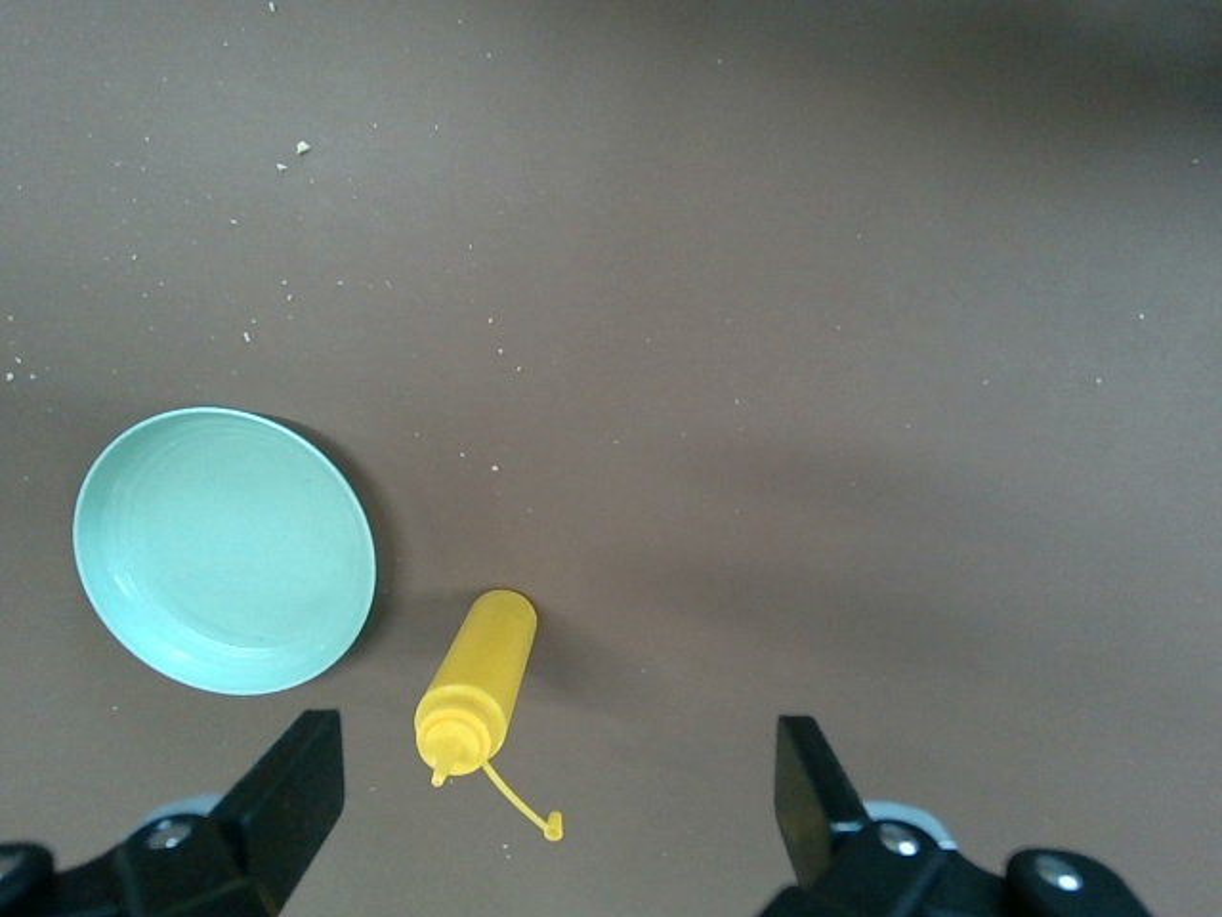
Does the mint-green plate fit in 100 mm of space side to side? No
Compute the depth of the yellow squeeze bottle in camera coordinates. 360 mm
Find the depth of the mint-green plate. 498 mm
